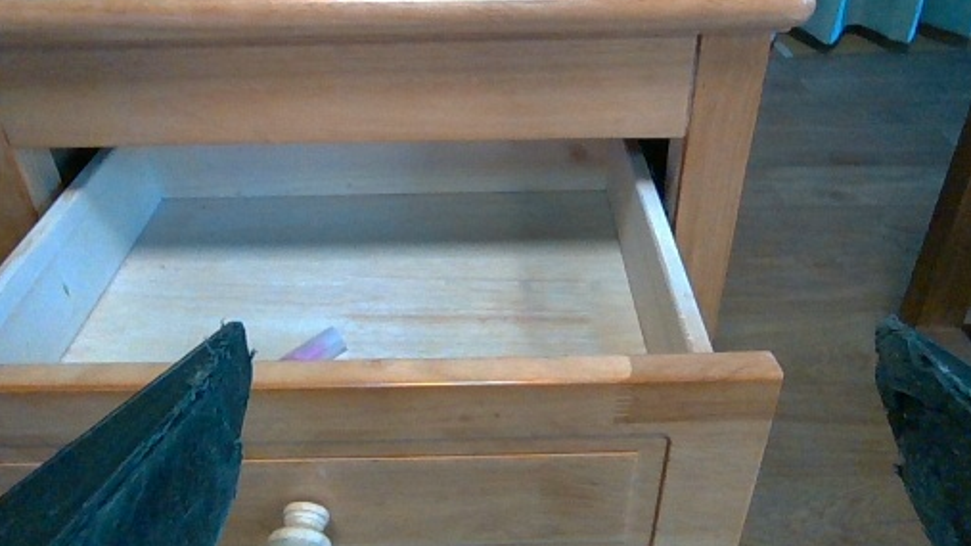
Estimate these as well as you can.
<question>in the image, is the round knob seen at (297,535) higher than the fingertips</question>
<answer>No</answer>
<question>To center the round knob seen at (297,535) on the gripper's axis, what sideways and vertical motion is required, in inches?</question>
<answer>3.2 inches to the left, then 7.9 inches down</answer>
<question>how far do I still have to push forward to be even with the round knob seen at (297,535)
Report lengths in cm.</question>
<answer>Roughly 10.8 centimeters</answer>
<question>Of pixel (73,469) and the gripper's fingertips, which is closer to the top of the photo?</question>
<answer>The gripper's fingertips</answer>
